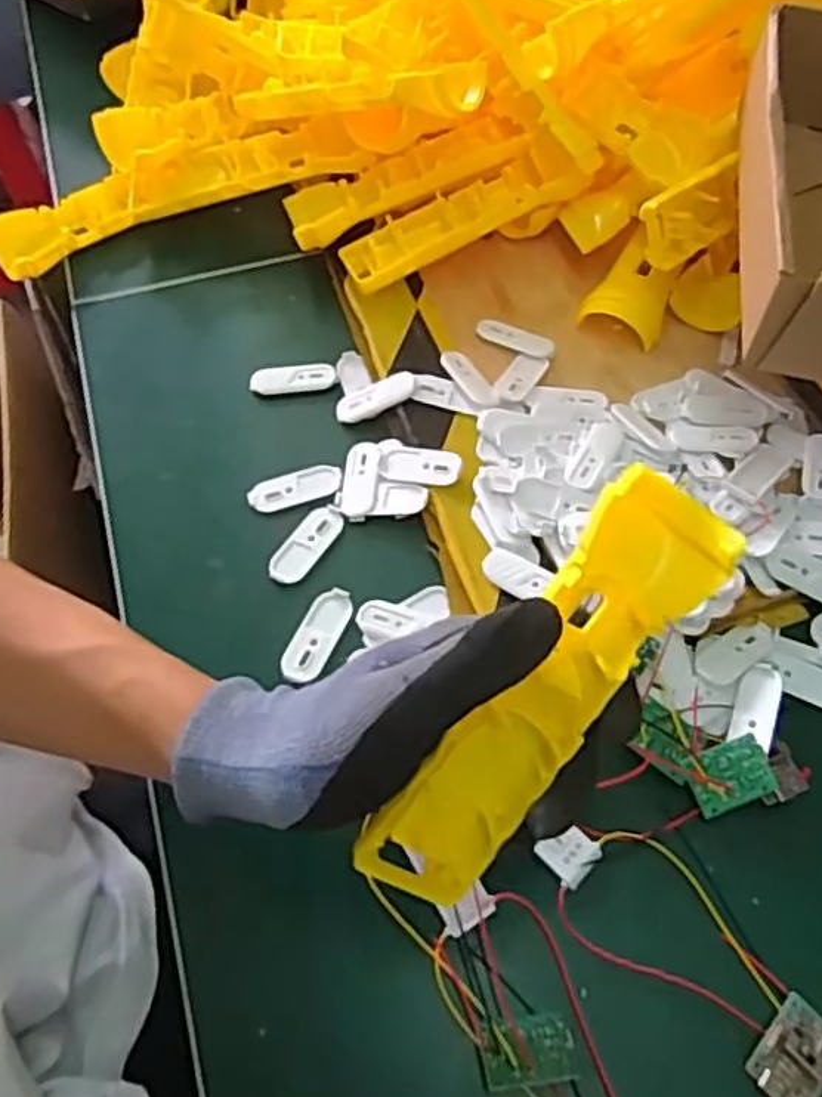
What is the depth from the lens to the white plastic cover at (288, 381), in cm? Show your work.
Opposite edges: (248, 384), (337, 376)
Real span across the line of sight ≈ 5.4 cm
Span in pixels = √((337 - 248)² + (384 - 376)²) = 89 px
Focal length ≈ 880 px
Distance from the camera = focal length · real span / span in pixels = 880 · 5.4 / 89 = 53.4 cm
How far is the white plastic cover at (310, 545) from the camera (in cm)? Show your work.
Opposite edges: (336, 509), (275, 583)
Real span across the line of sight ≈ 5.1 cm
Span in pixels = √((336 - 275)² + (583 - 509)²) = 96 px
Distance from the camera = focal length · real span / span in pixels = 880 · 5.1 / 96 = 46.8 cm
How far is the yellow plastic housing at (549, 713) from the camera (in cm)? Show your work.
Opposite edges: (693, 497), (400, 890)
Real span across the line of sight ≈ 16.0 cm
Span in pixels = √((693 - 400)² + (890 - 497)²) = 490 px
Distance from the camera = focal length · real span / span in pixels = 880 · 16.0 / 490 = 28.7 cm
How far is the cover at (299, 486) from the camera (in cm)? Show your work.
Opposite edges: (247, 502), (341, 477)
Real span across the line of sight ≈ 5.4 cm
Span in pixels = √((341 - 247)² + (502 - 477)²) = 97 px
Distance from the camera = focal length · real span / span in pixels = 880 · 5.4 / 97 = 49.0 cm
